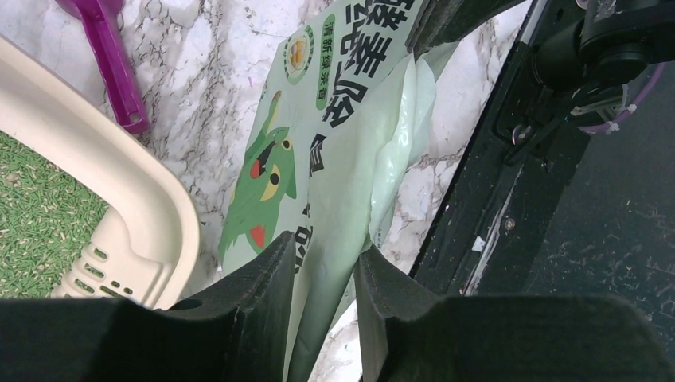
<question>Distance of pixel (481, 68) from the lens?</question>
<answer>37.9 cm</answer>
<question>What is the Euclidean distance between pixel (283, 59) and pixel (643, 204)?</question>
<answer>45.2 cm</answer>
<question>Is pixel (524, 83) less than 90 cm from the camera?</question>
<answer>Yes</answer>
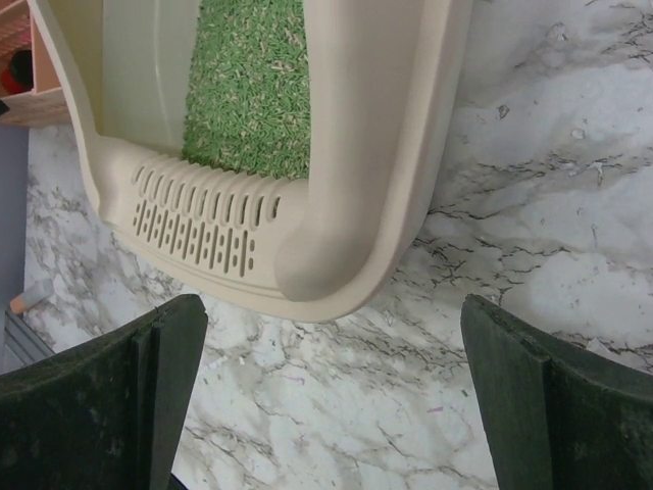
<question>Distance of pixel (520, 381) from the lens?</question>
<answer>9.6 cm</answer>
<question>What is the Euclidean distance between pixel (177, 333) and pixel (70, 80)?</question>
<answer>26.0 cm</answer>
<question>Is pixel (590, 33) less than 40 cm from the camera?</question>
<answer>Yes</answer>
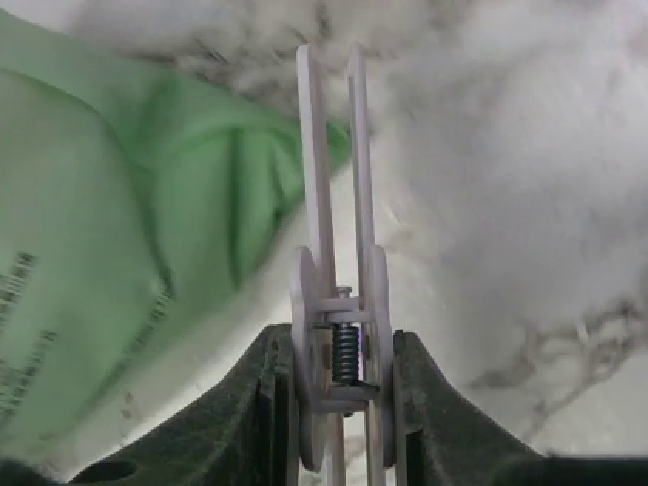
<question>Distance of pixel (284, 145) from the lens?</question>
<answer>20.1 cm</answer>
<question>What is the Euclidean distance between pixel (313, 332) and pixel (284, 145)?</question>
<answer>8.0 cm</answer>
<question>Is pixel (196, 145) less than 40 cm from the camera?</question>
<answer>Yes</answer>
